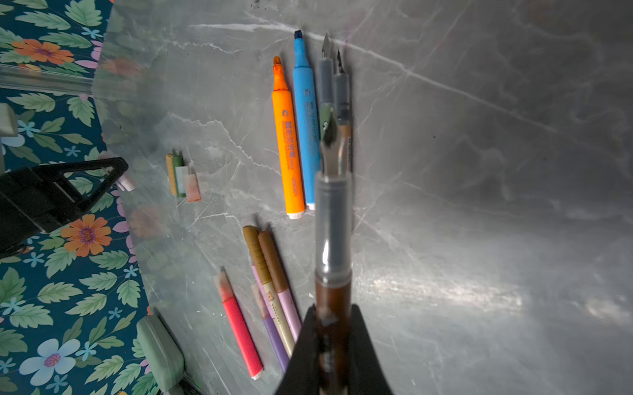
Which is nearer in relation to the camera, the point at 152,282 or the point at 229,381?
the point at 229,381

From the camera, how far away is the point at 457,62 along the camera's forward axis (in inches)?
4.54

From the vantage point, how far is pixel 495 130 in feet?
0.364

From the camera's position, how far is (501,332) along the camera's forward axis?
124 mm

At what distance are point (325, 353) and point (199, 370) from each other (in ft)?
1.765

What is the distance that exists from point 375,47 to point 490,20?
59mm

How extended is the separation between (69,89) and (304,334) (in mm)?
932

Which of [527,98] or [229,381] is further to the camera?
[229,381]

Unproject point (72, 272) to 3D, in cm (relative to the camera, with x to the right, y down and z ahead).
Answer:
(-66.7, 19.7, 57.2)

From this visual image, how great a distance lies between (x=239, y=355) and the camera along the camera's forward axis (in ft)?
1.073

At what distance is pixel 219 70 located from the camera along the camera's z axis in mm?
239

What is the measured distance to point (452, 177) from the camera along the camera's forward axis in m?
0.125

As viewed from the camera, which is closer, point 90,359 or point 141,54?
point 141,54

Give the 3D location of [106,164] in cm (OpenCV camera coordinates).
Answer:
(-30.3, -3.3, 29.9)

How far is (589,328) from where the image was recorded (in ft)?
0.336

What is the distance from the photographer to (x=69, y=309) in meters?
0.561

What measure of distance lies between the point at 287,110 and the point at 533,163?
0.511 feet

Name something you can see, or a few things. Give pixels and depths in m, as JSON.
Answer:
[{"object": "brown pen", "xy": [332, 239], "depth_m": 0.077}]
